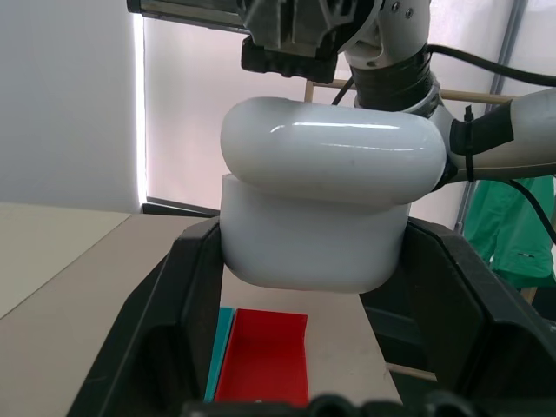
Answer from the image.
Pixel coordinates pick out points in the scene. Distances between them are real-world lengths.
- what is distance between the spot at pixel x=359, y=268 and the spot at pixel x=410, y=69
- About 20.9 centimetres
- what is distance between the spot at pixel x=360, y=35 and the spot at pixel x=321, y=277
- About 9.8 centimetres
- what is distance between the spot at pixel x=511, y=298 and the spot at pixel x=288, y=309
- About 35.3 centimetres
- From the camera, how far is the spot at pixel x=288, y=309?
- About 39.9 centimetres
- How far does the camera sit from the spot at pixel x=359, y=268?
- About 9.0 centimetres
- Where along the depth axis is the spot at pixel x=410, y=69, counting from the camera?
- About 24.6 centimetres
